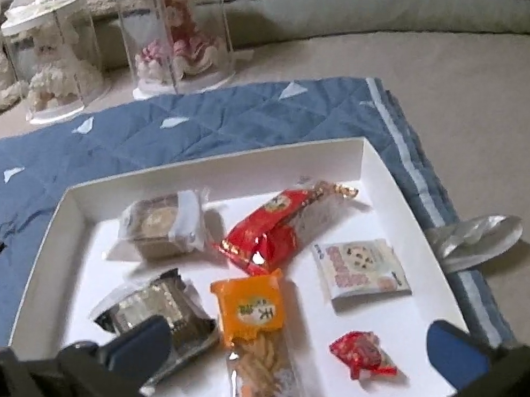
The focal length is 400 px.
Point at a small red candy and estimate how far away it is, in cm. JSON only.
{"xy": [362, 354], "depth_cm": 25.7}
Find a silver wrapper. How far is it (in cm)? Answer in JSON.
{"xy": [477, 236], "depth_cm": 33.6}
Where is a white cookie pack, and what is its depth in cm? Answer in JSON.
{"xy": [360, 271], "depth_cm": 31.4}
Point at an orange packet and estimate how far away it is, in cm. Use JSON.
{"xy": [255, 317], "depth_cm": 26.9}
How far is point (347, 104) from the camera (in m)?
0.518
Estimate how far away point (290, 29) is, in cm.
77.9
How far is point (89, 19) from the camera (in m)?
0.620
